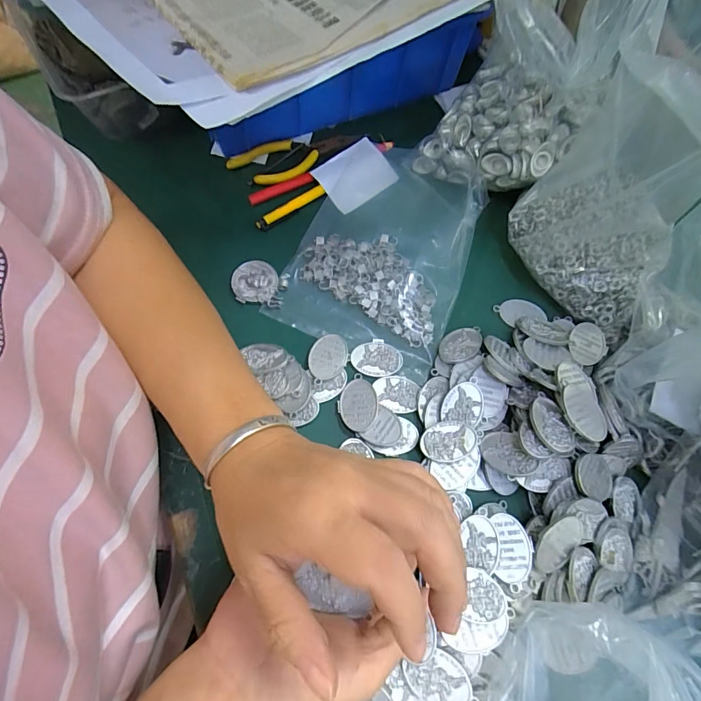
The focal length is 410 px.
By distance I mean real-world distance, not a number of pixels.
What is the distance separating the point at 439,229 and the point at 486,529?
24.5 centimetres

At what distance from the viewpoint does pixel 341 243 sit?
0.368 m

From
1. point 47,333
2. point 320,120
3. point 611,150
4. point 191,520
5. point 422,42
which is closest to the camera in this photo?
point 47,333

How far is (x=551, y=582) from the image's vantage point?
0.273 m

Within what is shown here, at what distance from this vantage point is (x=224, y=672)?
196 mm

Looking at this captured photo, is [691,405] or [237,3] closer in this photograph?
[691,405]

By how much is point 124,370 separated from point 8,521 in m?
0.084

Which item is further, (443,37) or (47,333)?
(443,37)

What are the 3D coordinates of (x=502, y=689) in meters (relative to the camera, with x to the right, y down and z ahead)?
(0.093, 0.207, 0.250)

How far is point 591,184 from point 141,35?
0.387 meters

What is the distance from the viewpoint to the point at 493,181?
36.7 centimetres

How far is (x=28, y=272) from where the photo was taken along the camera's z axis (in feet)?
0.580

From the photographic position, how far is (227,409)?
0.221 meters

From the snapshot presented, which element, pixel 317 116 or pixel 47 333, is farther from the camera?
pixel 317 116

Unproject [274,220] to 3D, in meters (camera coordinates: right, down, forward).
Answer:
(-0.070, -0.119, 0.376)

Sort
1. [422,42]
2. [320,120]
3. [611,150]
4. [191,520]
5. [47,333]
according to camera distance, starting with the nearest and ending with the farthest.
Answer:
[47,333]
[191,520]
[611,150]
[422,42]
[320,120]

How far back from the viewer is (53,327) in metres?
0.194

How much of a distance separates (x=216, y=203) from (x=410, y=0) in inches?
9.58

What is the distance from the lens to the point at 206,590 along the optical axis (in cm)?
27.3

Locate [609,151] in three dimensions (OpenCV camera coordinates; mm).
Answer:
(204, -157, 322)

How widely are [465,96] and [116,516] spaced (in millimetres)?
423

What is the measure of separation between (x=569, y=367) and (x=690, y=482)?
0.114 meters

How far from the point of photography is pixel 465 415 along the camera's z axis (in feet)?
1.020
